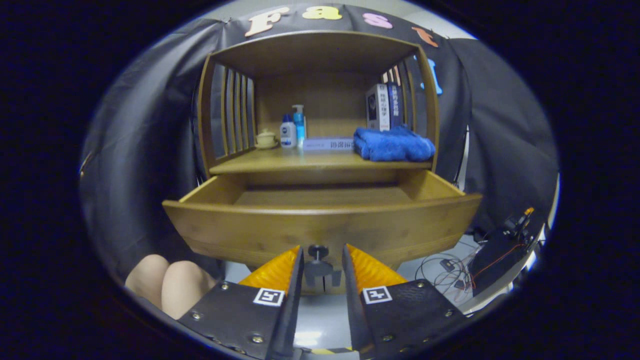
Depth to the surface at 301,131, please. Answer in metres. Number only.
0.559

Range to the surface at 322,64? Answer in metres. Number only.
0.435

Need the closer of the surface at 340,246 and the surface at 333,133 to the camera.
surface at 340,246

Measure how far the surface at 322,64 and the surface at 305,124 are from each other. Answer in metres. Number only.
0.292

What's the as-the-crow-flies distance from the surface at 374,164 to the surface at 340,246? Answer in metres. Number only.
0.204

